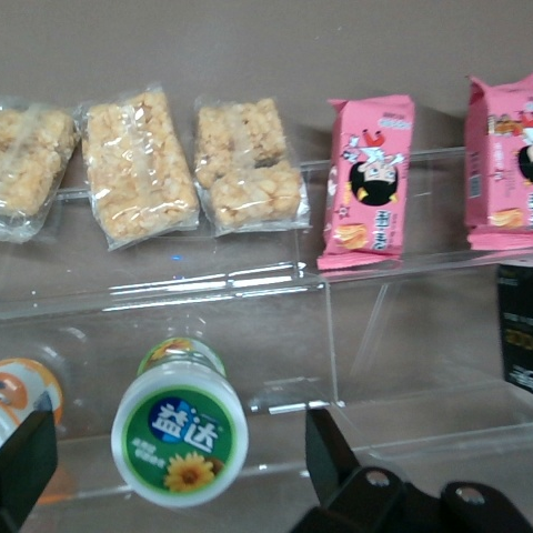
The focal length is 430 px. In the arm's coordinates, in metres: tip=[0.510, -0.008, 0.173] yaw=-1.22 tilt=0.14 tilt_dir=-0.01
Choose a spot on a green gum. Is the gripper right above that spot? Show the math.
Green gum: pixel (181, 433)
Going straight down, the gripper lands at: (185, 401)
Error right in the picture ≈ -0.001 m
Error up in the picture ≈ -0.012 m
Picture right, in the arm's axes = (cos(yaw), sin(yaw)) = (cos(-1.22), sin(-1.22)) = (0.344, -0.939)
Picture up, in the arm's axes = (-sin(yaw), cos(yaw)) = (0.939, 0.344)
Move = error right × picture right + error up × picture up = -0.001 × (0.344, -0.939) + (-0.012) × (0.939, 0.344) = (-0.012, -0.003) m
New position = tip + move = (0.510, -0.008) + (-0.012, -0.003) = (0.498, -0.011) m
Distance to move = √((-0.012)² + (-0.003)²) = 0.012 m
Lined up (within 0.02 m)? 0.012 < 0.02, so yes
